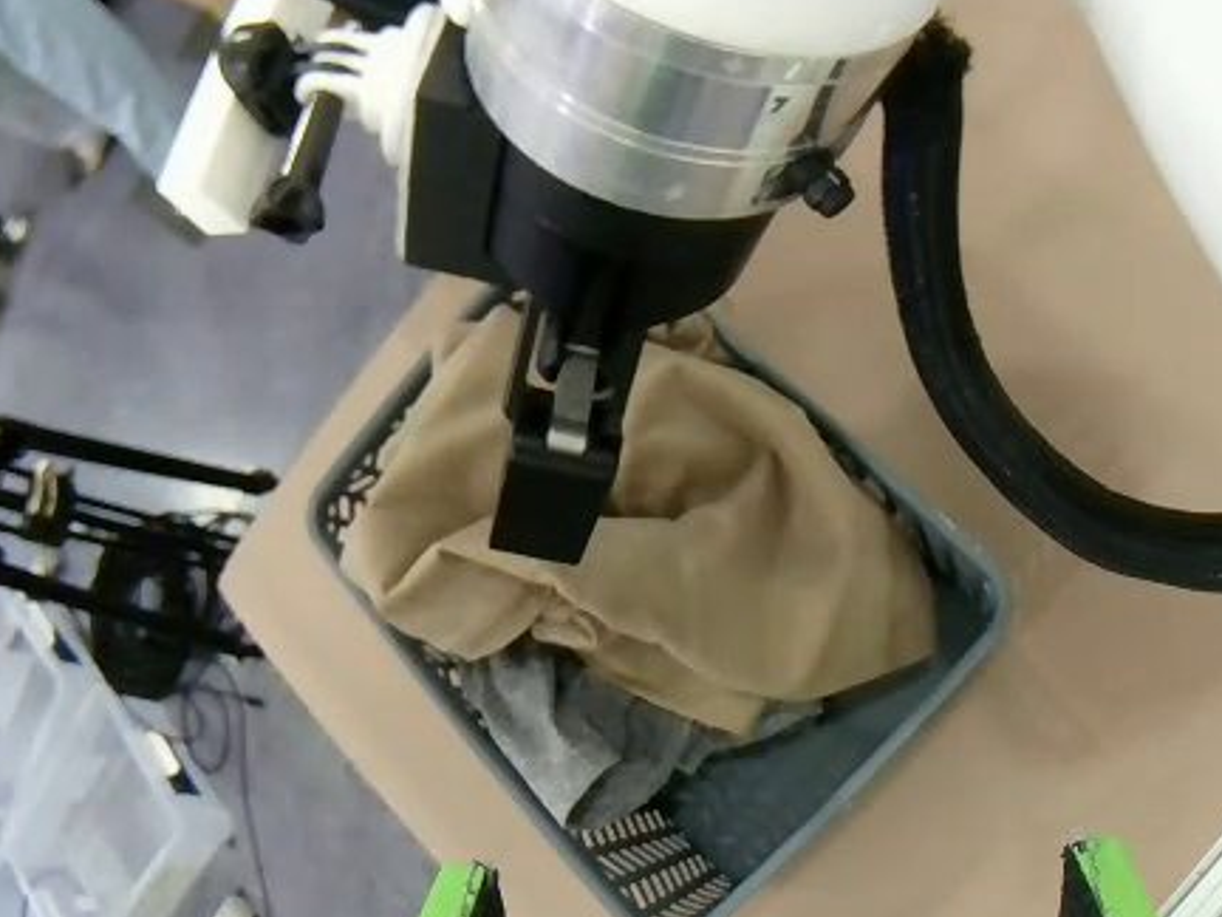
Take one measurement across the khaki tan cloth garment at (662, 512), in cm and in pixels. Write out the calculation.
True size ≈ 14.3 cm
Endpoints: (616, 680), (706, 358)
Apparent size = sqrt((706 - 616)^2 + (680 - 358)^2) = 334 px
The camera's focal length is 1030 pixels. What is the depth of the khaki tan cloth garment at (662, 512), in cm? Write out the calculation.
Distance from the camera = focal length * true size / apparent size = 1030 * 14.3 / 334 = 44.1 cm
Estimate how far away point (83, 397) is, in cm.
200.7
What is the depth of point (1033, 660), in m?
0.519
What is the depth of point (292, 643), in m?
0.656
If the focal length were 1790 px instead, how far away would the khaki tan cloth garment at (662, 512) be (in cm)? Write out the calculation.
Distance from the camera = focal length * true size / apparent size = 1790 * 14.3 / 334 = 76.6 cm
